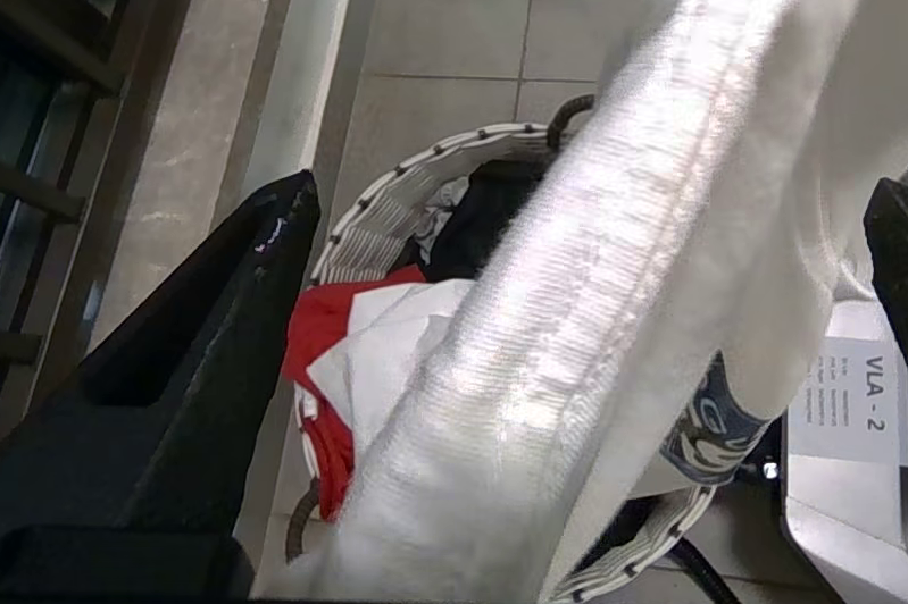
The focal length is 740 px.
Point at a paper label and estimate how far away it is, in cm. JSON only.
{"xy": [848, 424], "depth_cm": 59.9}
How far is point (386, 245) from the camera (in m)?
0.685
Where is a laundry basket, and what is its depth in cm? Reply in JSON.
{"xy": [368, 238], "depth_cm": 65.1}
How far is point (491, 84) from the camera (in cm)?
102.9
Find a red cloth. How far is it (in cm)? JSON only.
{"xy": [317, 327], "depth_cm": 55.0}
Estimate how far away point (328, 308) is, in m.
0.558
